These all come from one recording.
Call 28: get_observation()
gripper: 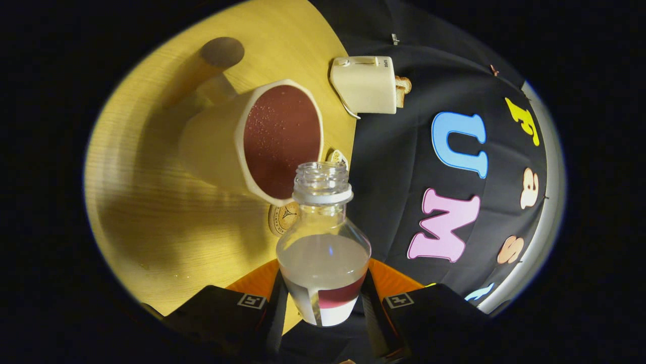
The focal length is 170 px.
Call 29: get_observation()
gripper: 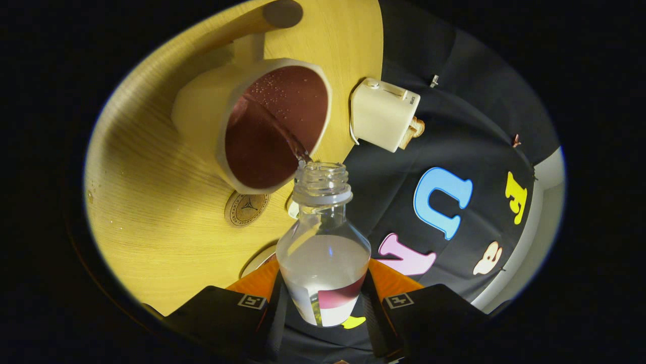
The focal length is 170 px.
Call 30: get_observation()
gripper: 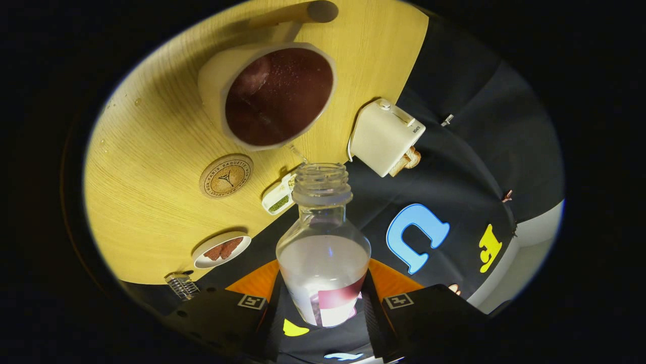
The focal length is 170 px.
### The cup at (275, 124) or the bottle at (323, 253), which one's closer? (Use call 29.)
The bottle.

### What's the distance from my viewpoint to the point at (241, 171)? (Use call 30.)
9.2 in.

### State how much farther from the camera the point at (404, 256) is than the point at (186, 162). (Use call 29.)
19.2 in.

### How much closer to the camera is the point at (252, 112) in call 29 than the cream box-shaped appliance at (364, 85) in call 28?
7.8 in.

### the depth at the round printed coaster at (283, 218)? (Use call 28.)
9.4 in.

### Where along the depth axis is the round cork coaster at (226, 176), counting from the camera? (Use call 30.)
8.3 in.

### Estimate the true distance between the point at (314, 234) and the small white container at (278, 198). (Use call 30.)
12.9 in.

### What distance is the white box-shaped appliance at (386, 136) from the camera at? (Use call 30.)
14.4 in.

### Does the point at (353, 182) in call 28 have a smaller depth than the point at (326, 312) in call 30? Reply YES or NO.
NO.

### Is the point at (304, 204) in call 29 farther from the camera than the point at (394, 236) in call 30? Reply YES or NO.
NO.

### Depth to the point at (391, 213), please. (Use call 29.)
25.0 in.

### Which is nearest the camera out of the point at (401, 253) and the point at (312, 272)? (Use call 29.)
The point at (312, 272).

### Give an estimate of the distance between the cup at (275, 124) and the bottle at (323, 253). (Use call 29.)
4.1 in.

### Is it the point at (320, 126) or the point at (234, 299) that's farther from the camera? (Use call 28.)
The point at (320, 126).

